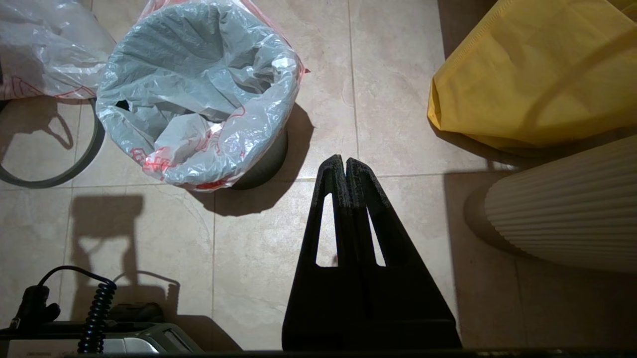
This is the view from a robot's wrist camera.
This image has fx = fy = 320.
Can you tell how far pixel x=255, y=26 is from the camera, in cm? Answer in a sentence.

The estimated depth of pixel x=255, y=26 from the camera is 44.8 cm.

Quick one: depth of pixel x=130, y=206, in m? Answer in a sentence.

The depth of pixel x=130, y=206 is 0.666 m.

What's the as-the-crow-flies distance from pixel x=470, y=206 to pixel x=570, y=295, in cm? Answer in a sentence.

The distance from pixel x=470, y=206 to pixel x=570, y=295 is 27.1 cm.

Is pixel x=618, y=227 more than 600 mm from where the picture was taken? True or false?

False.

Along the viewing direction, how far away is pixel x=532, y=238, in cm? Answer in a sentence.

Looking through the camera, pixel x=532, y=238 is about 48.8 cm away.

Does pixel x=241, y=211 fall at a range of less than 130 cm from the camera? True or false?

True.

